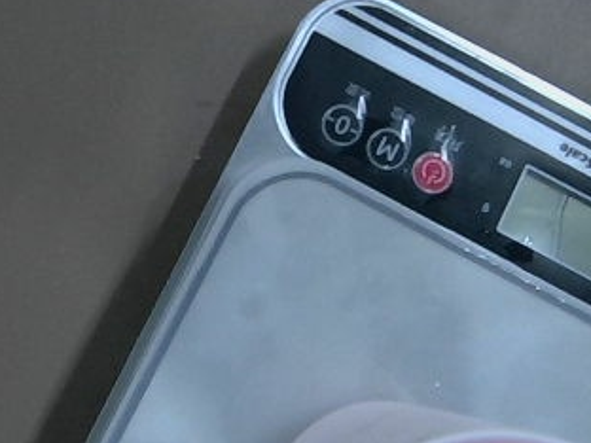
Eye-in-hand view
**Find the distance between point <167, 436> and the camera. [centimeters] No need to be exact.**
Its depth is about 23 cm.

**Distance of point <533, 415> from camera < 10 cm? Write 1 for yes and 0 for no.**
0

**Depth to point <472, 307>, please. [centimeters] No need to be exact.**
25 cm.

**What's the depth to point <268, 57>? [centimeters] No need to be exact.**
About 27 cm from the camera.

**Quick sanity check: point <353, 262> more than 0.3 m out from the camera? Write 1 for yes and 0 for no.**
0

